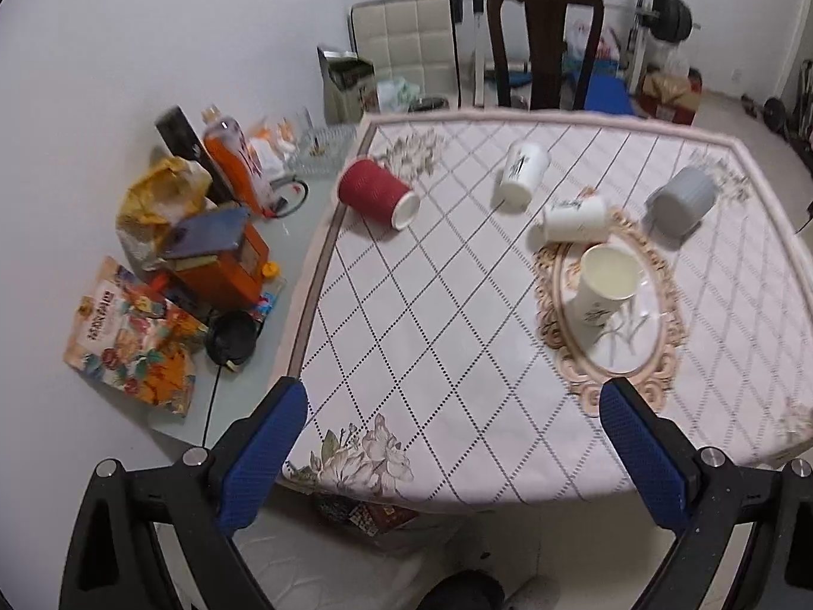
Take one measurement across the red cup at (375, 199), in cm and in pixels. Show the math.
Actual span ≈ 7.3 cm
Opposite edges: (366, 216), (391, 174)
Apparent span = √((391 - 366)² + (216 - 174)²) = 49 px
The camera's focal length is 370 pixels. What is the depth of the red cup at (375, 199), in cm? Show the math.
Depth = focal length × actual span / apparent span = 370 × 7.3 / 49 = 55.1 cm
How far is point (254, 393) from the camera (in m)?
0.426
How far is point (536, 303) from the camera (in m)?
0.468
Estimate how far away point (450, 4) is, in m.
1.103
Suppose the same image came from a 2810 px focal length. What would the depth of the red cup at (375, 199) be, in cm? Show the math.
Depth = focal length × actual span / apparent span = 2810 × 7.3 / 49 = 418.6 cm
